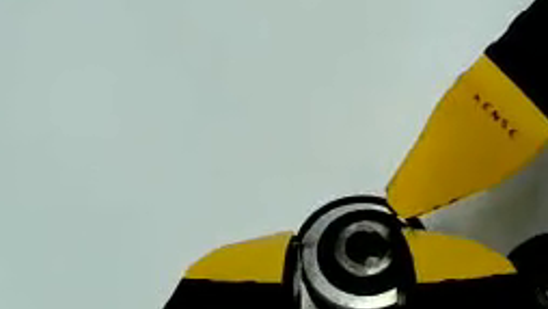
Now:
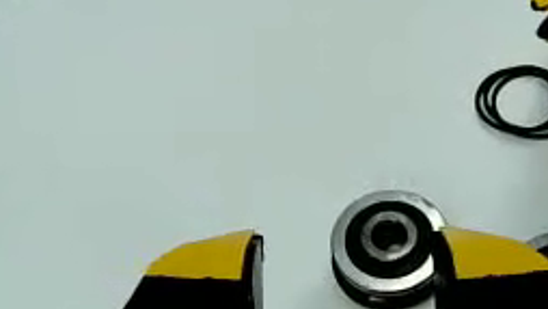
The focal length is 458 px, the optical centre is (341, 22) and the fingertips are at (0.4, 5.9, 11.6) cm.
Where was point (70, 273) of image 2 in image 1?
[32, 299]
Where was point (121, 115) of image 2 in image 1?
[73, 127]
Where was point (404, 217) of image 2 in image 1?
[380, 226]
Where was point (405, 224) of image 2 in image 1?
[381, 234]
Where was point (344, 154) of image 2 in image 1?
[308, 161]
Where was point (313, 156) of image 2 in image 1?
[276, 164]
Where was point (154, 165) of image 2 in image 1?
[109, 179]
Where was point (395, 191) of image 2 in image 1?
[368, 198]
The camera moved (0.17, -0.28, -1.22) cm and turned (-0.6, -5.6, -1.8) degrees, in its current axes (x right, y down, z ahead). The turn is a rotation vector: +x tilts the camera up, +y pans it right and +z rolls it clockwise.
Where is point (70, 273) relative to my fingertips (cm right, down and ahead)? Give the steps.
Match in image 1: (32, 299)
Lens distortion: too large to triangulate
Depth ≈ 15.9 cm
Right of the camera ≈ -12.4 cm
Down from the camera ≈ 11.4 cm
Offset = (right, down, depth) − fingertips = (-12.4, 11.4, 15.9) − (0.4, 5.9, 11.6) = (-12.8, 5.5, 4.3) cm
Between the fingers? no
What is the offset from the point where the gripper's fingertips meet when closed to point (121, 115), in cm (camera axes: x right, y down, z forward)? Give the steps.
Match in image 1: (73, 127)
Lens distortion: too large to triangulate
Depth ≈ 23.7 cm
Right of the camera ≈ -12.6 cm
Down from the camera ≈ 5.3 cm
Offset = (right, down, depth) − fingertips = (-12.6, 5.3, 23.7) − (0.4, 5.9, 11.6) = (-13.0, -0.6, 12.1) cm
Between the fingers? no
